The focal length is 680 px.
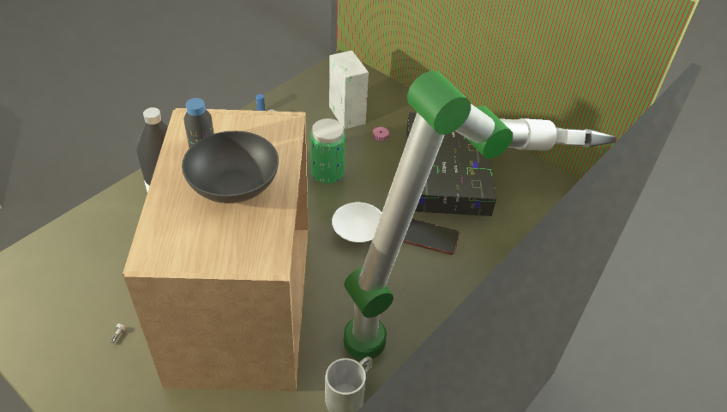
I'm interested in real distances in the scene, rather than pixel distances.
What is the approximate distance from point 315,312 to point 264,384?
190mm

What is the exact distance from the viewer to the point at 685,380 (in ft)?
7.06

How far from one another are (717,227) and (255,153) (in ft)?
7.07

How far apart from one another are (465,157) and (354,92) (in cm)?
31.6

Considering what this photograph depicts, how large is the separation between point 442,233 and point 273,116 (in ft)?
1.56

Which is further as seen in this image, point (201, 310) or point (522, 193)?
point (522, 193)

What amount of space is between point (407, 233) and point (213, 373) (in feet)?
1.72

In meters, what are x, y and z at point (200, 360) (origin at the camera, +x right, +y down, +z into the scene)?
(-0.276, 0.260, 1.141)

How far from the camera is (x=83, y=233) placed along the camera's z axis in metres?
1.45

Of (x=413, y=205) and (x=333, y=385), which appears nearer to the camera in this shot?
(x=413, y=205)

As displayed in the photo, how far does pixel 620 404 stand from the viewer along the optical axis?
6.836 feet

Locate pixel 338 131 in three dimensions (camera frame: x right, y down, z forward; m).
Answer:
(-0.056, -0.165, 1.502)

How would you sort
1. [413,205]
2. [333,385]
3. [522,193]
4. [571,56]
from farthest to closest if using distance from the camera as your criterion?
[522,193] → [571,56] → [333,385] → [413,205]

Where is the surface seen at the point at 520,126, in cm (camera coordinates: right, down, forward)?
(26.3, -13.3, 113.1)

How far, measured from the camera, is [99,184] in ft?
8.65

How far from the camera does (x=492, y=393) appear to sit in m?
1.38

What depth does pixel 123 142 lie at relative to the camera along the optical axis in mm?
2807

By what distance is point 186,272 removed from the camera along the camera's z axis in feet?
3.23

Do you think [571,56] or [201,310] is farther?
[571,56]

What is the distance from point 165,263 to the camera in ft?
3.26

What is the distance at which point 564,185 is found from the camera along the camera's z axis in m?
1.61

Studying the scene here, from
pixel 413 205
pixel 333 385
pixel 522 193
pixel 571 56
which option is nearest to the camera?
pixel 413 205

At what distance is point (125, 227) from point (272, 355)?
537 millimetres
